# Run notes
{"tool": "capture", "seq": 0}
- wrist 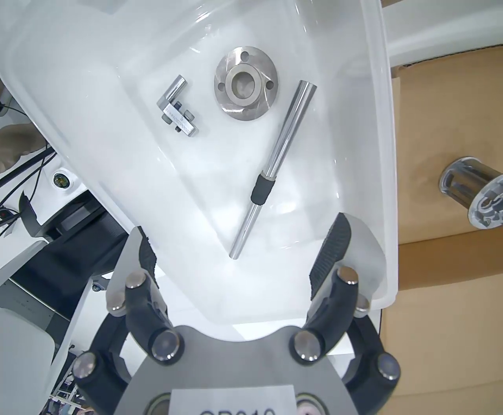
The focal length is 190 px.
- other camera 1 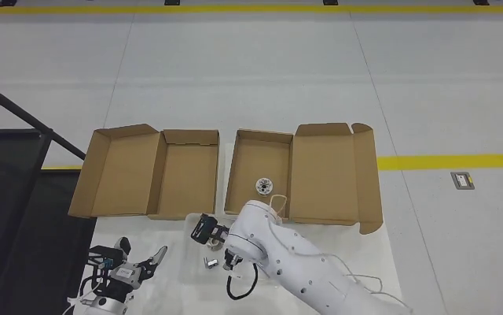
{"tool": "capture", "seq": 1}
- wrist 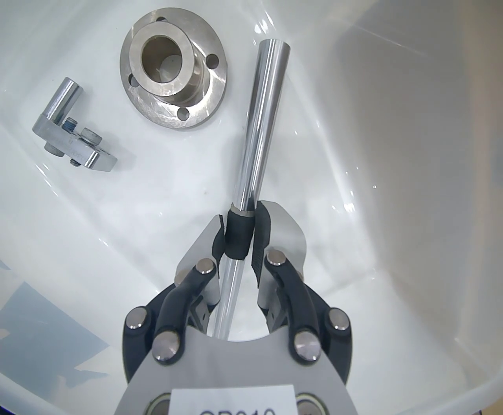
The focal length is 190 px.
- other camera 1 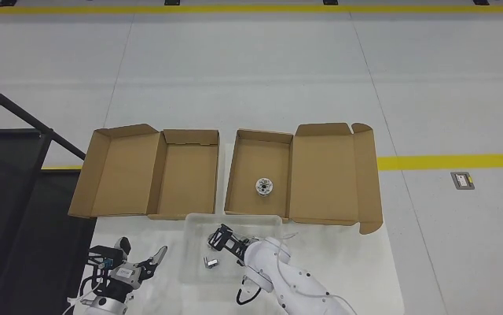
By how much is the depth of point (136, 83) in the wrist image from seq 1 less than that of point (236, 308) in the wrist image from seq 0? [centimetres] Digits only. 12.9
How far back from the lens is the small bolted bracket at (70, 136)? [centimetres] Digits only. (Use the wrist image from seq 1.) 10.2
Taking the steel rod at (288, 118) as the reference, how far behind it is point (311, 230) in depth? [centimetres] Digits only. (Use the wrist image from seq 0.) 7.6
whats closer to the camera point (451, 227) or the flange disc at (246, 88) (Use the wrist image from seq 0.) flange disc at (246, 88)
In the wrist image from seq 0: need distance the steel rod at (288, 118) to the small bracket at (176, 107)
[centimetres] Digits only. 11.2
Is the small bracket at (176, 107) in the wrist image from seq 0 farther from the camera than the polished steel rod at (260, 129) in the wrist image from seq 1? Yes
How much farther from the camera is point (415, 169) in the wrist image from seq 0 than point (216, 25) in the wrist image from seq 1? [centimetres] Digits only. 9.5
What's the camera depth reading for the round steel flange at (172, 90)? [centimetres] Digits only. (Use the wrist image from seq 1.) 8.9
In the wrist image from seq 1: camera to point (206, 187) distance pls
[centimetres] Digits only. 12.9
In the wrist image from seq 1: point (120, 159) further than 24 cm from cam No
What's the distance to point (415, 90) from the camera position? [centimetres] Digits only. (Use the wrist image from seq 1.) 10.7
